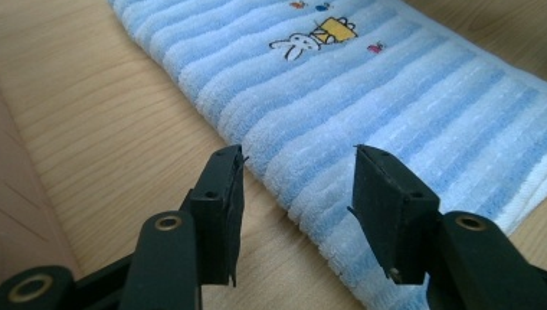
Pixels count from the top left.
foreground pick, pixel (434, 260) vs pixel (330, 55): pixel (434, 260)
foreground pick, pixel (43, 23) vs pixel (431, 126): pixel (431, 126)
foreground pick, pixel (274, 180) vs pixel (354, 189): pixel (354, 189)
sensor-to-pixel (324, 195) distance: 5.0 inches
estimated 3D distance, pixel (43, 23) to pixel (324, 195): 9.0 inches
3D dist pixel (431, 126) to pixel (274, 180): 3.2 inches
dist pixel (354, 189) to pixel (330, 55): 3.7 inches
